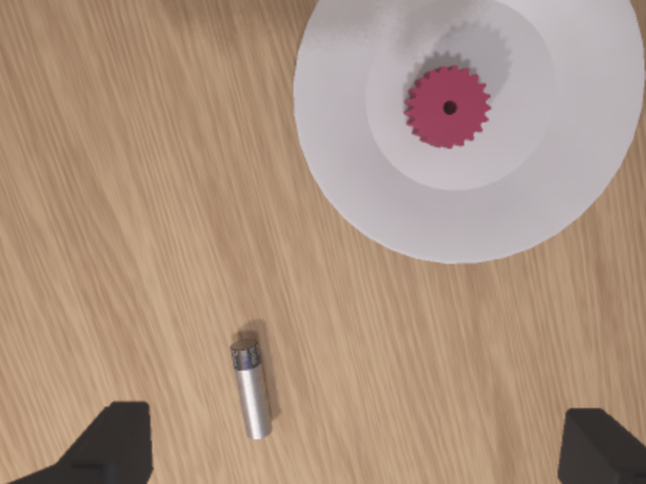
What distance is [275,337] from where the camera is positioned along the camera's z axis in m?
0.38

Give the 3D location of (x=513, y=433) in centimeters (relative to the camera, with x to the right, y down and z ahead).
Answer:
(13.2, 13.3, 39.5)

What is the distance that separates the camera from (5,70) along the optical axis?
1.118 ft

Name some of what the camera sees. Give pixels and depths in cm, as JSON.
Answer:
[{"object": "battery", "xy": [252, 388], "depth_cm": 36.8}, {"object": "plate", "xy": [531, 65], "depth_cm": 33.7}, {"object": "gear", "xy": [460, 107], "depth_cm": 31.9}]

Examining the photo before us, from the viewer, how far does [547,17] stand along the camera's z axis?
328 mm

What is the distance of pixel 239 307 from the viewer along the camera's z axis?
37.5cm

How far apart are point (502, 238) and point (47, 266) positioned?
0.29 metres

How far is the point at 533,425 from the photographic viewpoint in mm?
394

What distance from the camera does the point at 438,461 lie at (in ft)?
1.31

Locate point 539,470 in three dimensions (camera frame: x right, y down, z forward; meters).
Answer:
(0.153, 0.162, 0.402)

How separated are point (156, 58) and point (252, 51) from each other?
0.193 ft

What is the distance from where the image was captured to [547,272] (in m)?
0.37

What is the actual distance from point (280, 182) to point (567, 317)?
0.21 m

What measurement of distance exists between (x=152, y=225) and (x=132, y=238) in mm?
16

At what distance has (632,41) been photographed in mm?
318

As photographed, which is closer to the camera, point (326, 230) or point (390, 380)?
point (326, 230)
